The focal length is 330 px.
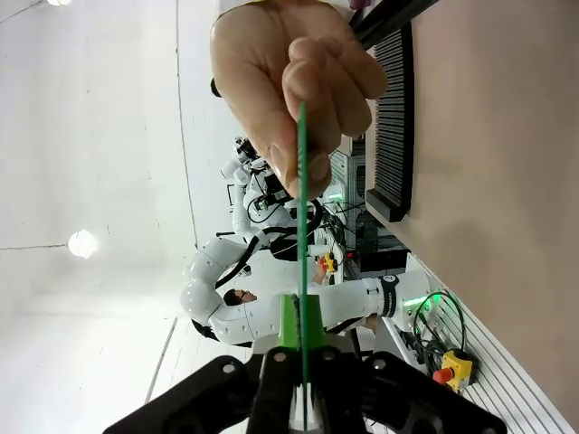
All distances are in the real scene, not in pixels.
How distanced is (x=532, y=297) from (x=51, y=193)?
5.912m

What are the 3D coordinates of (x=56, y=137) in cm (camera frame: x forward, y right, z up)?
(412.2, -374.0, 135.5)

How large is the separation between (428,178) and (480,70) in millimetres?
253

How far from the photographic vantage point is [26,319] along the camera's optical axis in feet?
11.447

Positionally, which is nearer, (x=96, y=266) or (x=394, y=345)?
(x=394, y=345)

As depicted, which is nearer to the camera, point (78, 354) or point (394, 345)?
point (394, 345)

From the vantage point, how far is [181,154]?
463.5cm

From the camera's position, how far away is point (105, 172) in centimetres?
446.9

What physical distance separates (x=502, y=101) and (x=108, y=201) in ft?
17.488

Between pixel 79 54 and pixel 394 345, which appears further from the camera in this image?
pixel 79 54

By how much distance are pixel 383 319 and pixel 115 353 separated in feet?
11.114

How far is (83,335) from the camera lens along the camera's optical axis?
11.218ft

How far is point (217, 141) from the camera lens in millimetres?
4679

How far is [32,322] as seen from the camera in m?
3.455

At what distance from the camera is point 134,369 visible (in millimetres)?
3046

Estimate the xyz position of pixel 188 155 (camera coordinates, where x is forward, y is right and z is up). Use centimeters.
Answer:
(466.8, -154.1, 100.7)

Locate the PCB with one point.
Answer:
(300,218)

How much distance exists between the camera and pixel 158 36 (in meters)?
4.005
